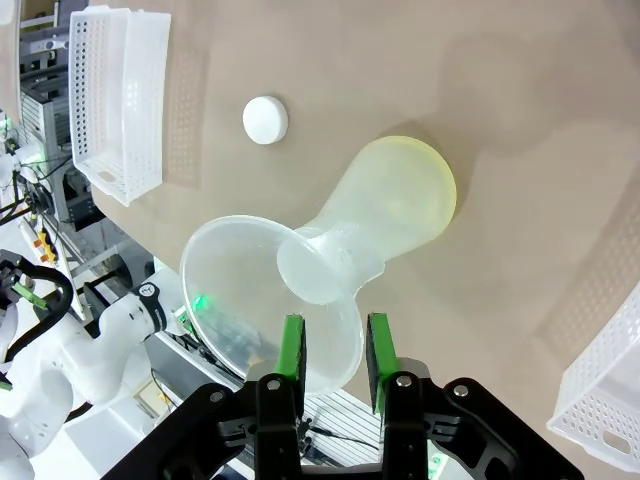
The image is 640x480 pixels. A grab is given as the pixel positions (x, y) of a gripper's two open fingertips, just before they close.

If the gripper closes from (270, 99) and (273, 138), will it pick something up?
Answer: No

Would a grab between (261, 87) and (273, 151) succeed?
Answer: Yes

